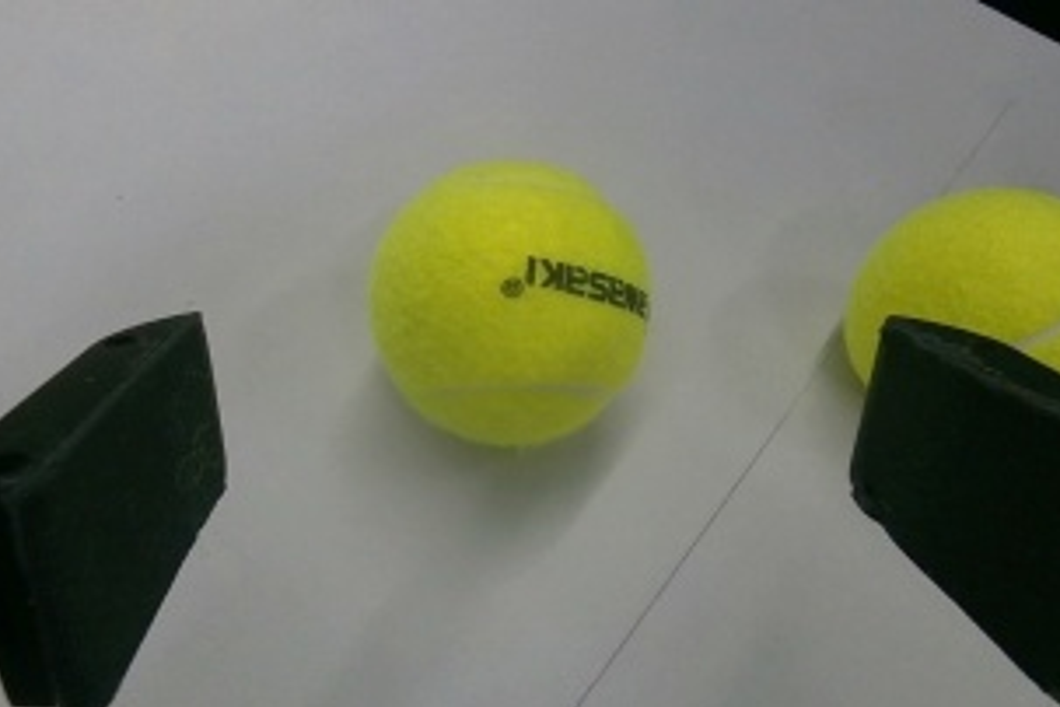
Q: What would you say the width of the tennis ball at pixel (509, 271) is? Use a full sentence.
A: The tennis ball at pixel (509, 271) is roughly 61 millimetres across.
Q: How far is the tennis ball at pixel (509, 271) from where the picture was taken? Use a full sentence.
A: From the viewpoint of this photo, the tennis ball at pixel (509, 271) is 151 millimetres away.
